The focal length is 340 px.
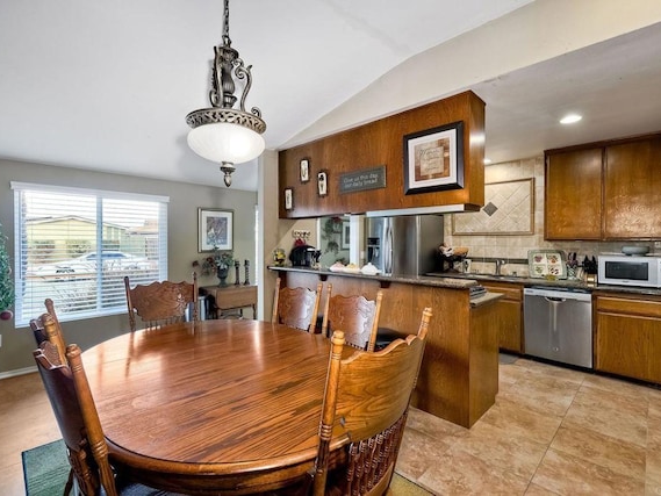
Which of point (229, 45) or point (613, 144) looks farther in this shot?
point (613, 144)

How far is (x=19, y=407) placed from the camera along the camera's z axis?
8.71ft

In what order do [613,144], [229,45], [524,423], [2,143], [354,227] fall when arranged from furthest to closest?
[354,227]
[613,144]
[2,143]
[524,423]
[229,45]

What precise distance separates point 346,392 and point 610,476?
6.91ft

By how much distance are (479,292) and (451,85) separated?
1.55 metres

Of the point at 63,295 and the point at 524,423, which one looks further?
the point at 63,295

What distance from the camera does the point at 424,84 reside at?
2.50m

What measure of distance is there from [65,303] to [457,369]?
3957mm

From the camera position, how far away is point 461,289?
2.37 meters

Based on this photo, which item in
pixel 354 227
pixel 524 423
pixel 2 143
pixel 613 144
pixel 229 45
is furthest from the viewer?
pixel 354 227

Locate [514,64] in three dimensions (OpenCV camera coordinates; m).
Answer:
(1.11, -1.12, 2.06)

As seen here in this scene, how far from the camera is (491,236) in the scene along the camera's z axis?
4.56m

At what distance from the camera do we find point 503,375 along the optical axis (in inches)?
132

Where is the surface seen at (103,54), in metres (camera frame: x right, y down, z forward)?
(-1.47, -1.26, 2.14)

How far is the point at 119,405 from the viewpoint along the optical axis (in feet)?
3.67

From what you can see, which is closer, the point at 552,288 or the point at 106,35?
the point at 106,35

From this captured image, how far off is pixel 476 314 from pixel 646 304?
75.3 inches

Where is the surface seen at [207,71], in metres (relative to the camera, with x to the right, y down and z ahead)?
(-0.89, -1.28, 2.41)

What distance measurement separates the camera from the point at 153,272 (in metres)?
4.22

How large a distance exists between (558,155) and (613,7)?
2382mm

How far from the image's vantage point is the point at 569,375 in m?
3.38

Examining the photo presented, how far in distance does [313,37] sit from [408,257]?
9.62 ft

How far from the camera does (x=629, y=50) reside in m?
1.87
